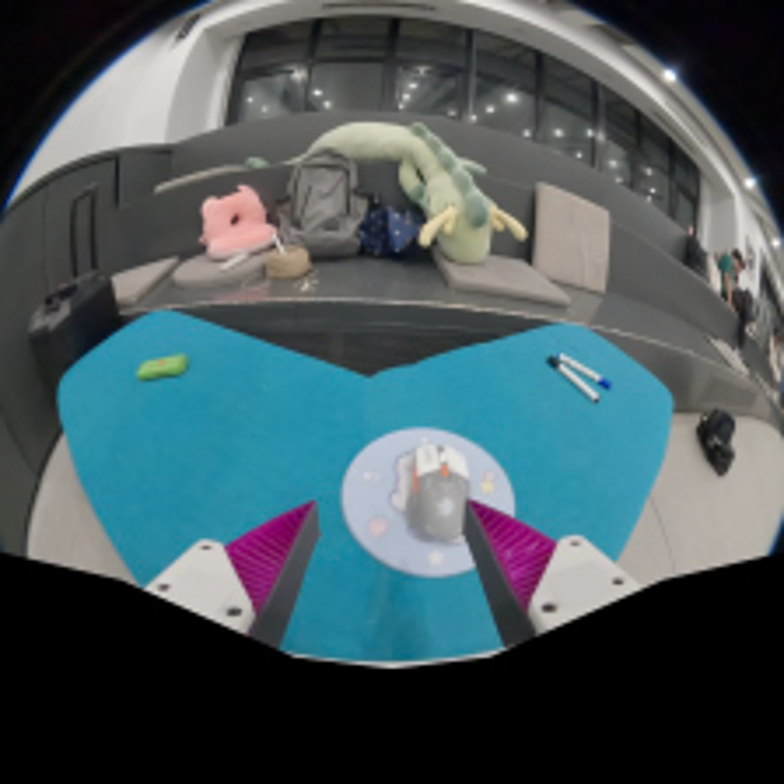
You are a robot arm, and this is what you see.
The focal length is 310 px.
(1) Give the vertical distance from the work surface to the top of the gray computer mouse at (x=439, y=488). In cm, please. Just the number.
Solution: 4.3
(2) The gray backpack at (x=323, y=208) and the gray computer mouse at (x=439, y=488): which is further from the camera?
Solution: gray backpack
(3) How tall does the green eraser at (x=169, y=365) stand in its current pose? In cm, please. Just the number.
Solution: 2.4
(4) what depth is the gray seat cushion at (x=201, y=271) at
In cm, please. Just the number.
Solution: 83.9
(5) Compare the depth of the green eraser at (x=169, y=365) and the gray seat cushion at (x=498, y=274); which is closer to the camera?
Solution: green eraser
